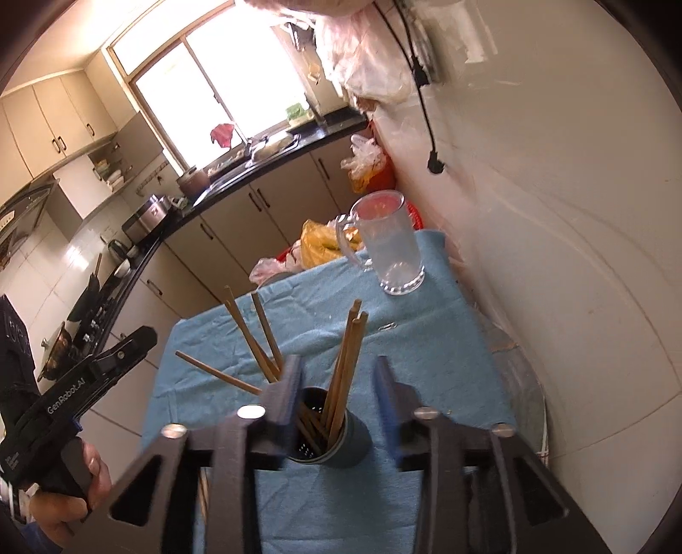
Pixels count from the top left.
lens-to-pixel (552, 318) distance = 28.1 centimetres
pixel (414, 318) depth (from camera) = 38.3 centimetres
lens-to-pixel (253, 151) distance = 134.6 centimetres
